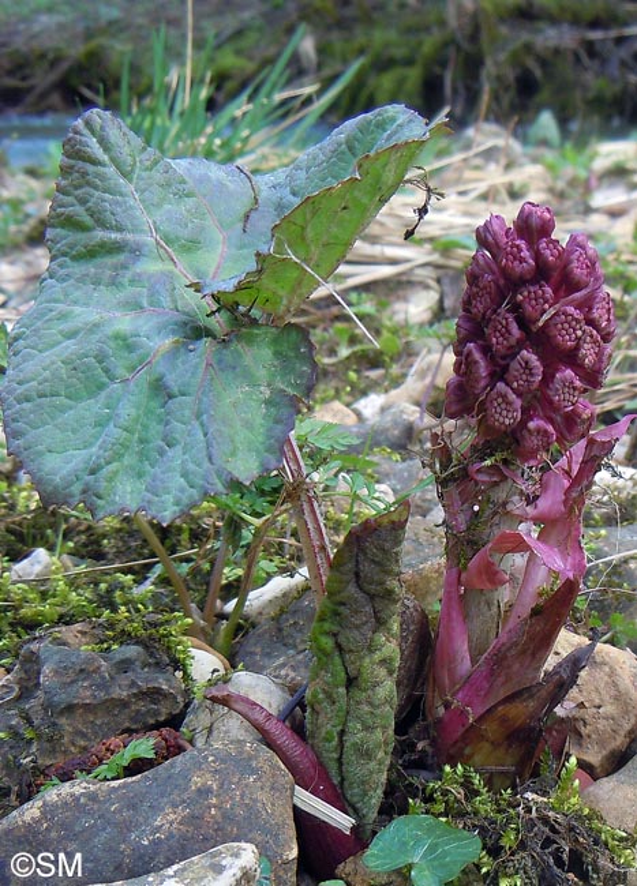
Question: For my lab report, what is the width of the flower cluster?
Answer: 3.3 centimetres

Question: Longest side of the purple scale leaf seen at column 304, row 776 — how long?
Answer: 4.8 centimetres

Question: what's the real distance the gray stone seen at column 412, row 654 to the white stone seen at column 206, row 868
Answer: 8.5 centimetres

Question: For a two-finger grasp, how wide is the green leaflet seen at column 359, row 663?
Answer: 1.8 centimetres

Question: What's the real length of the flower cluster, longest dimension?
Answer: 5.5 centimetres

